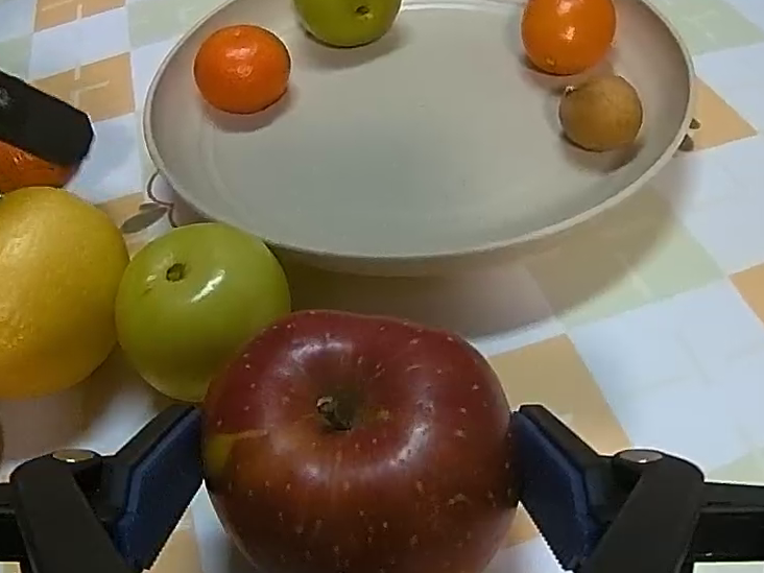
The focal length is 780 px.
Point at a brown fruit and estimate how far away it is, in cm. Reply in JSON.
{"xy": [604, 106], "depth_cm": 24.4}
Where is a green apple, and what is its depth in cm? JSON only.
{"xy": [204, 286], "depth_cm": 19.0}
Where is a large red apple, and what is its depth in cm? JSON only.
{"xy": [355, 442], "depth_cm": 11.8}
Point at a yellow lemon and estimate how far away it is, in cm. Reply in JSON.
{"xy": [30, 281], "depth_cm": 19.1}
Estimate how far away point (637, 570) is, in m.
0.067
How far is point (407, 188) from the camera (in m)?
0.261
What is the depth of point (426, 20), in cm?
33.1
